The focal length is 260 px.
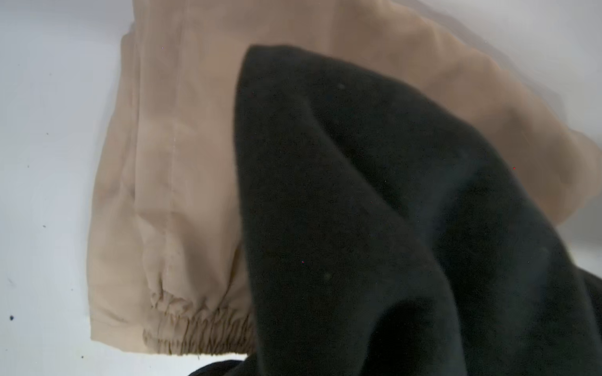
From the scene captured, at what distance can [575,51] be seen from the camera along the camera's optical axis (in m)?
0.212

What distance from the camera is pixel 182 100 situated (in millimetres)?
143

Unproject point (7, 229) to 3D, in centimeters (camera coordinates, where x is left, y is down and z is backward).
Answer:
(20.6, 2.8, -18.9)

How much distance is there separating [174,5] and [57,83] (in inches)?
4.01

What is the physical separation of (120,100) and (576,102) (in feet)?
1.148

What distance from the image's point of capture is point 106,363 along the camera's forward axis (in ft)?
0.736

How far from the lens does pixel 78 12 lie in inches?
6.47

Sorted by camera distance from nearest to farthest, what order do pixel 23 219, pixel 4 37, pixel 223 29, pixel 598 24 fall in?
pixel 223 29, pixel 4 37, pixel 23 219, pixel 598 24

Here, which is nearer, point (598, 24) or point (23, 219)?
point (23, 219)

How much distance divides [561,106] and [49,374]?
0.477m

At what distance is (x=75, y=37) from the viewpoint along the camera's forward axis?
16.7 centimetres

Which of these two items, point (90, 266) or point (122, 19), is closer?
point (122, 19)

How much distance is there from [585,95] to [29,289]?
46.7cm

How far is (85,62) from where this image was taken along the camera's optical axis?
171mm

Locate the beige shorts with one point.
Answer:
(183,153)

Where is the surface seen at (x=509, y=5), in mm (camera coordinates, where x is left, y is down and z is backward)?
(-152, -124, -196)

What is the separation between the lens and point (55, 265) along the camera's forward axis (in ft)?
0.652

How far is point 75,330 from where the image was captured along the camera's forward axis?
21.3 cm
